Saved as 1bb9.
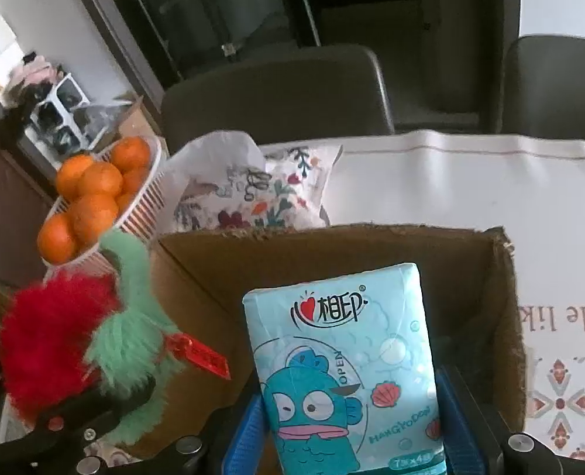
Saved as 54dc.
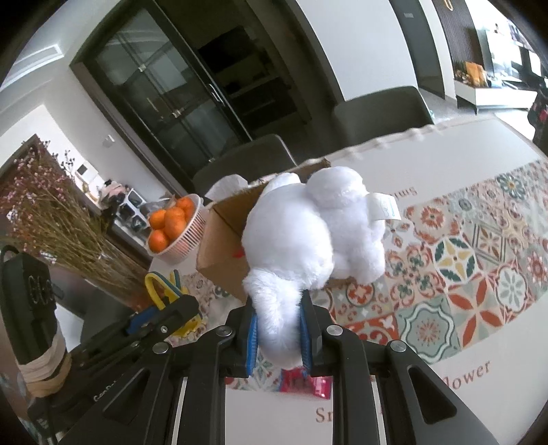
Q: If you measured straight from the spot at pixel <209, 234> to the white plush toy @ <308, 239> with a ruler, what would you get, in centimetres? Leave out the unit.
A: 29
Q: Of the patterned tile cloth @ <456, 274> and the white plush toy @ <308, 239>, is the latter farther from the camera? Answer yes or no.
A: no
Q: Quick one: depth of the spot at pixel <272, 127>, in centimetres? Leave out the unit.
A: 281
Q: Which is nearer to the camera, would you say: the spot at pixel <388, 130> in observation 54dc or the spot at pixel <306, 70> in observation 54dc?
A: spot at pixel <388, 130> in observation 54dc
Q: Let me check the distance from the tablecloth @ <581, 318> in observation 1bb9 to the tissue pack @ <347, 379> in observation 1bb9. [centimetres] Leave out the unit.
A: 29
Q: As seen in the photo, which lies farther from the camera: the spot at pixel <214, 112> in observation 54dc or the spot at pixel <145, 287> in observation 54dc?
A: spot at pixel <214, 112> in observation 54dc
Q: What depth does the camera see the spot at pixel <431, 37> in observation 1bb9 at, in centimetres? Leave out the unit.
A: 123
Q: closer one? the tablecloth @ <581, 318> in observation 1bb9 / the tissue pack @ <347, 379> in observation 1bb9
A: tissue pack
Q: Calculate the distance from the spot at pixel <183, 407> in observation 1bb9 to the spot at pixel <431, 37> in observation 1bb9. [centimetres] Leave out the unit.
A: 151
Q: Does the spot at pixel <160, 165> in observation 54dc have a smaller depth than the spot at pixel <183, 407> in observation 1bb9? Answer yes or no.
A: no
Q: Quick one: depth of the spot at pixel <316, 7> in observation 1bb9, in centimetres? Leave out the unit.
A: 121
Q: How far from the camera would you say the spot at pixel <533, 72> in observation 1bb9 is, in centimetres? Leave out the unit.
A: 38
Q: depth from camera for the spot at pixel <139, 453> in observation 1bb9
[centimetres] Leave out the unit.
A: 19
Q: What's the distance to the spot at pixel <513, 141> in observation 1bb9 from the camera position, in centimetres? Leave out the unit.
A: 39
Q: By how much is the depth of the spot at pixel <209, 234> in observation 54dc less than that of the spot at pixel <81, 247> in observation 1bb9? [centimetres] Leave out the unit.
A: 7
